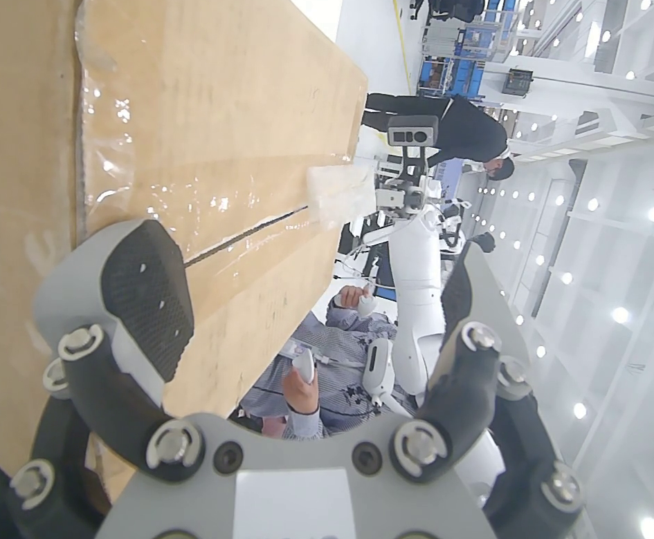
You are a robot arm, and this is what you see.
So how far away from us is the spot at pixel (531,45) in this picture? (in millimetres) 6573 mm.
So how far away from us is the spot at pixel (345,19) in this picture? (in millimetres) 2430 mm.
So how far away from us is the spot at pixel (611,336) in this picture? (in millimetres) 5666 mm.
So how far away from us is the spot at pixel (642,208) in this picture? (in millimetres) 5225 mm.
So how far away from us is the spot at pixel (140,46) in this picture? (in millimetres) 76 mm.
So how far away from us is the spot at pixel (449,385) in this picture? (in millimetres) 76 mm.
